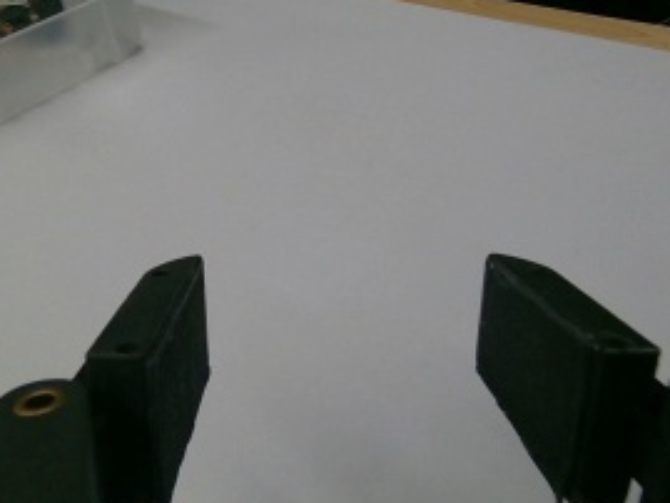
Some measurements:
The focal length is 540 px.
By my estimate, the surface at <354, 75> is 0.356 metres from the camera.
Relative to the camera, the surface at <601, 272> sits at a depth of 0.221 metres.
Of the two, the surface at <382, 454> and the surface at <327, 26>, the farther is the surface at <327, 26>.
The depth at the surface at <569, 407> is 0.074 metres.
The estimated depth of the surface at <302, 18> from the camera is 0.433 metres.
The distance from the camera to the surface at <310, 13> comes out to 0.439 metres.
